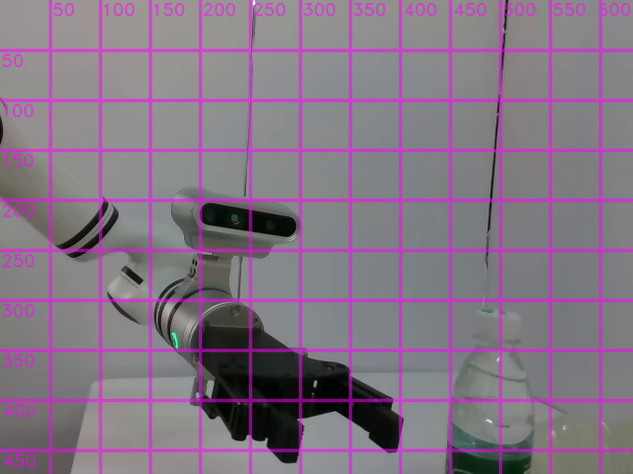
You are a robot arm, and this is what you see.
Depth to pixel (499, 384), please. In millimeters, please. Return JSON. {"result_mm": 416}
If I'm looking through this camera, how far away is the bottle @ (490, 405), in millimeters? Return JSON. {"result_mm": 414}
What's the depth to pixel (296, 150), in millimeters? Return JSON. {"result_mm": 887}
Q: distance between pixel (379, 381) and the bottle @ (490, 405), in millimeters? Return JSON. {"result_mm": 493}
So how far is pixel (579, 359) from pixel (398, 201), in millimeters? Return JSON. {"result_mm": 340}
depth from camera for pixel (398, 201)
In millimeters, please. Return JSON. {"result_mm": 935}
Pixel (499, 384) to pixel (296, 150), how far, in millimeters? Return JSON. {"result_mm": 549}
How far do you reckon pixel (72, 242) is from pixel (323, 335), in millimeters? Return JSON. {"result_mm": 480}
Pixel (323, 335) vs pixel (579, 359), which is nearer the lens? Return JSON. {"result": "pixel (579, 359)"}
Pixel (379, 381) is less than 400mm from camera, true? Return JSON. {"result": false}
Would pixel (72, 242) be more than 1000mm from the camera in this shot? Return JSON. {"result": false}
